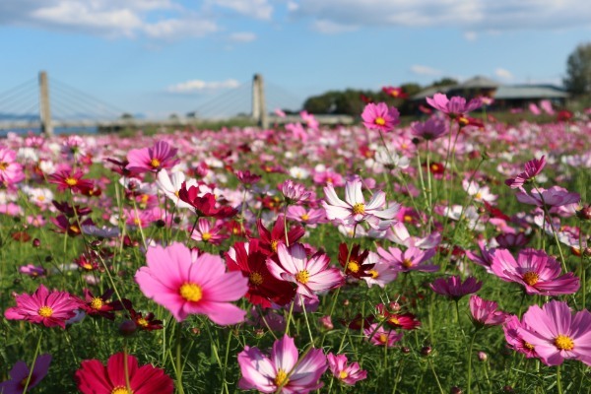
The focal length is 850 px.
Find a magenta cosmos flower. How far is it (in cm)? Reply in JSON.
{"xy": [192, 284], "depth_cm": 62.3}
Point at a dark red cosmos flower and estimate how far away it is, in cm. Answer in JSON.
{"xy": [258, 275], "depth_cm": 64.8}
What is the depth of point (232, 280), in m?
0.62
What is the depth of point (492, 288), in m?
0.77
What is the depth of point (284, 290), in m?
0.64
